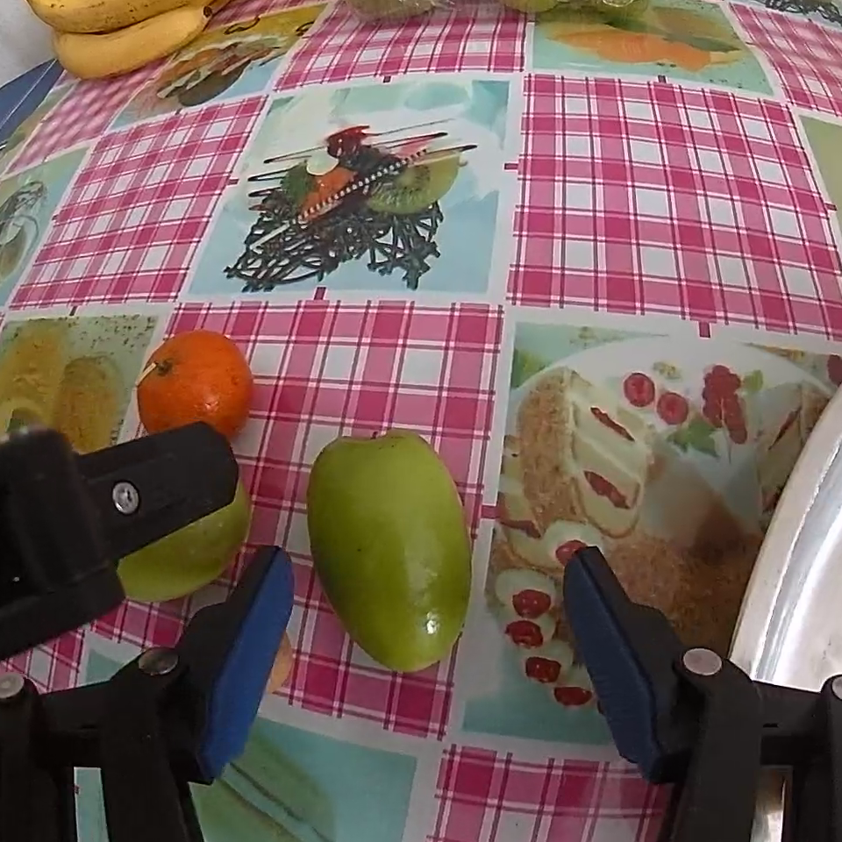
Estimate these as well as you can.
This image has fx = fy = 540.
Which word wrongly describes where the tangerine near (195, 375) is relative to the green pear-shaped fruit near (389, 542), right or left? right
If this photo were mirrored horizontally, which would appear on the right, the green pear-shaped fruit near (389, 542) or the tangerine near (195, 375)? the tangerine
